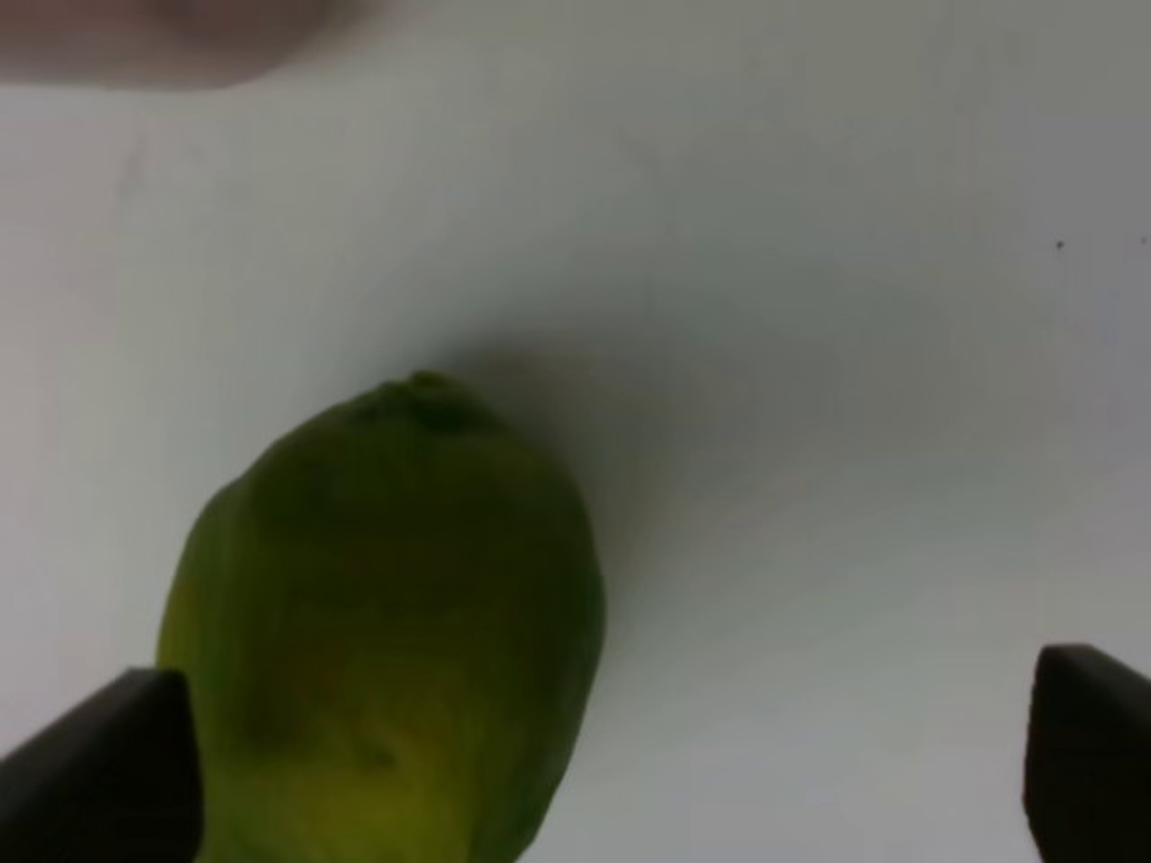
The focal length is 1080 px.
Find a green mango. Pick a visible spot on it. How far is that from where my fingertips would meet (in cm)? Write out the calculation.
Where the fingertips would meet: pixel (614, 717), depth ≈ 12.0 cm
Green mango: pixel (382, 630), depth ≈ 12.8 cm
Forward = object depth - fingertip depth = 12.8 - 12.0 = 0.8 cm
Right of the fingertips ≈ -2.7 cm
Down from the fingertips ≈ -0.8 cm
Distance = sqrt(forward^2 + right^2 + down^2) = sqrt(0.8^2 + (-2.7)^2 + (-0.8)^2) = 2.9 cm
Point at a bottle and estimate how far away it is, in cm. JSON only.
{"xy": [249, 31], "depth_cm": 17.5}
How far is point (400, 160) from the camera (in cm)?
17.9
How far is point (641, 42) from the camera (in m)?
0.171
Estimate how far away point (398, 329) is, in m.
0.185
